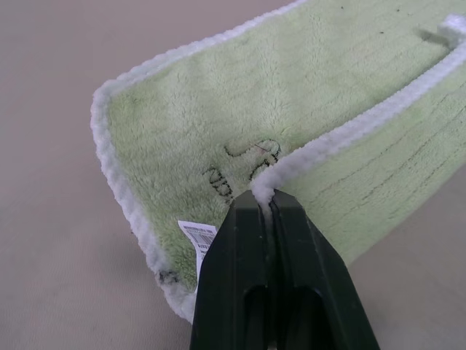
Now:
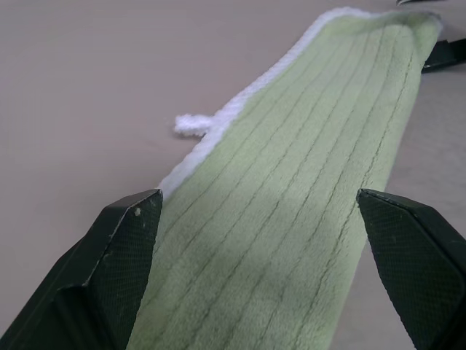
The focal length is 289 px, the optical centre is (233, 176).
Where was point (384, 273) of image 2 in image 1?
on the gripper
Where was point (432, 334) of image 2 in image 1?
on the gripper
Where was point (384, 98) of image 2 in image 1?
out of view
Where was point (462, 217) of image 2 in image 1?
out of view
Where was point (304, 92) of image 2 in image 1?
out of view
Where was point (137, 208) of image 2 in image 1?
on the gripper
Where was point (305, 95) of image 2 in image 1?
out of view
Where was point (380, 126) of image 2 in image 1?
out of view
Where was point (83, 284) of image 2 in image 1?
on the gripper
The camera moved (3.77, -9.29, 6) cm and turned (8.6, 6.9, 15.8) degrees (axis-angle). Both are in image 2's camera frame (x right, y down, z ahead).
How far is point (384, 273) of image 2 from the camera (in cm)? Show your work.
Match in image 1: it moves with the camera, so can't triangulate
Depth by eye ≈ 8.5 cm
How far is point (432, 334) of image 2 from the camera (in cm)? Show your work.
Match in image 1: it moves with the camera, so can't triangulate
Depth by eye ≈ 6.4 cm
